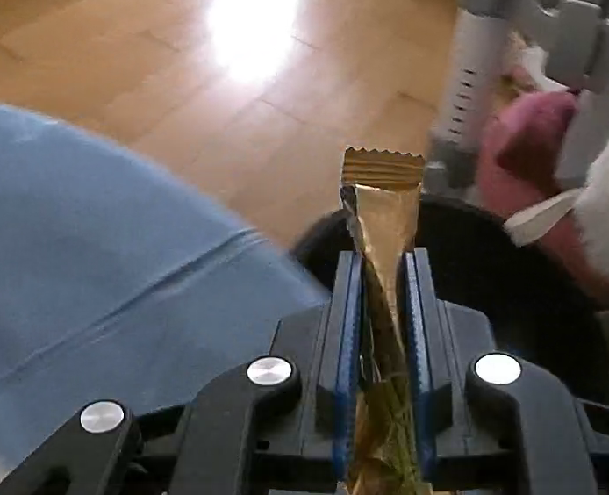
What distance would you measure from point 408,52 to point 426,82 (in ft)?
0.49

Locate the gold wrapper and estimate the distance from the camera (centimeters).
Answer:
(391, 392), 10.8 centimeters

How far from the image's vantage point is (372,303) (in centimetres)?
11.6

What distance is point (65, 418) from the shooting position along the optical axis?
18.7cm

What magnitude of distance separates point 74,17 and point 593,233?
1.38 m

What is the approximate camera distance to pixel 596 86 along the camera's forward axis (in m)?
0.49

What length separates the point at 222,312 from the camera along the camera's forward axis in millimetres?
229

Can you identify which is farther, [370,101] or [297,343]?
[370,101]

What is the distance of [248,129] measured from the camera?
114.0 cm

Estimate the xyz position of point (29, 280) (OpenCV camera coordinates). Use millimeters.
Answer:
(-119, 19, 212)

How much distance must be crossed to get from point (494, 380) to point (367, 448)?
40 millimetres

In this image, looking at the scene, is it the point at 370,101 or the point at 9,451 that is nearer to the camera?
the point at 9,451

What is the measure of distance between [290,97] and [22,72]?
25.36 inches

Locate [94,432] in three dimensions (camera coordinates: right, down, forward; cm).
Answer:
(-3.2, 2.9, 7.5)

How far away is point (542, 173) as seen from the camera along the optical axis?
580mm

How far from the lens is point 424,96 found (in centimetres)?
137.8

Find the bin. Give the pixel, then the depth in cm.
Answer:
[536,296], 46.2 cm

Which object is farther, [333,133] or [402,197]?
[333,133]

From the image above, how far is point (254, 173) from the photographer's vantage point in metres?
1.07
